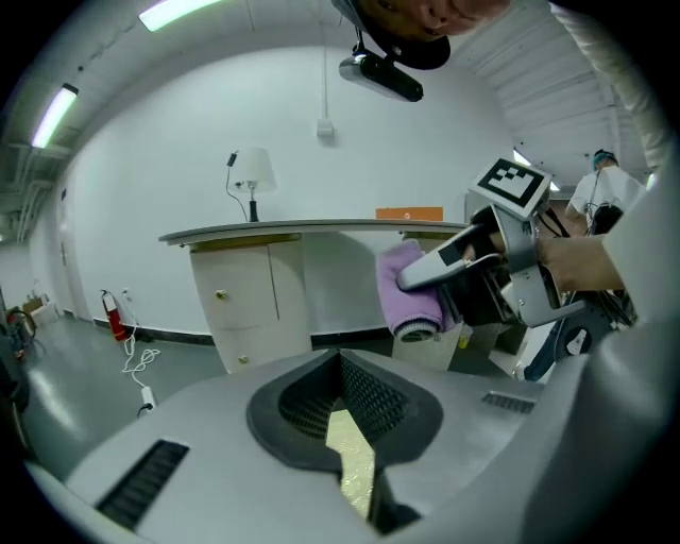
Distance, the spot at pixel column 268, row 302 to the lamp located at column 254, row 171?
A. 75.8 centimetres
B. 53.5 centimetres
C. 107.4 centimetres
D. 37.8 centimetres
B. 53.5 centimetres
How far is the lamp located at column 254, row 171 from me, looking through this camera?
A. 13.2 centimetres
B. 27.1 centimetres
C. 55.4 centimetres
C. 55.4 centimetres
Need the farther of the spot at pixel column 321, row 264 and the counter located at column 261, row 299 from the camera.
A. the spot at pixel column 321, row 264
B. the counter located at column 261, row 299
A. the spot at pixel column 321, row 264
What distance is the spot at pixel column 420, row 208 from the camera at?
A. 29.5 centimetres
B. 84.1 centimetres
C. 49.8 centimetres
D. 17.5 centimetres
C. 49.8 centimetres
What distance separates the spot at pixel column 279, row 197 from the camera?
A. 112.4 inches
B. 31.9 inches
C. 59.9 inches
B. 31.9 inches
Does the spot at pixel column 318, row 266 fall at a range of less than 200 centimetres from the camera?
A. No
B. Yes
B. Yes
